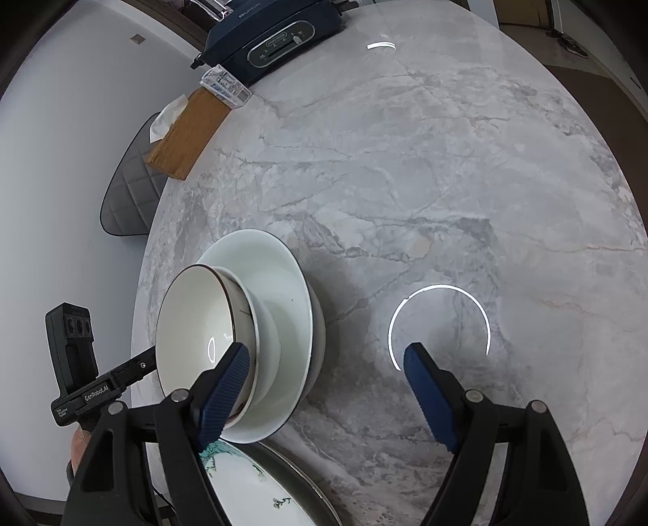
From where this photo was taken, how far away is the spot at pixel (145, 355), in m? Digits only.
0.172

Depth comparison between the spot at pixel (206, 293) and the spot at pixel (141, 212): which is farther?
spot at pixel (141, 212)

Does the spot at pixel (309, 98) lie beyond 0.23 m of the camera? Answer yes or no.
Yes.

